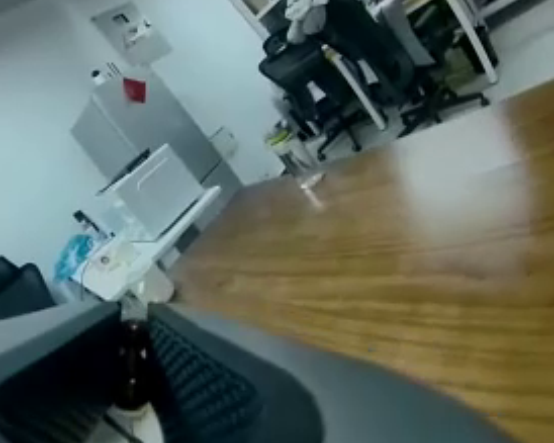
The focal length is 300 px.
Out of point (x=41, y=421) and the thin dark spoon handle at (x=130, y=375), closest to the camera is point (x=41, y=421).
From the viewpoint of this photo, point (x=176, y=357) is 0.092 m away.
distance from point (x=176, y=357) to the thin dark spoon handle at (x=130, y=375) is roughly 0.026 m
Looking through the camera, point (x=292, y=363) is about 0.079 m away.
Of point (x=55, y=355) and point (x=267, y=355), the camera is closer to point (x=55, y=355).
Relative to the camera, point (x=53, y=415) sits at a depth of 0.063 m.
The camera sees point (x=185, y=346) at a depth of 0.087 m.
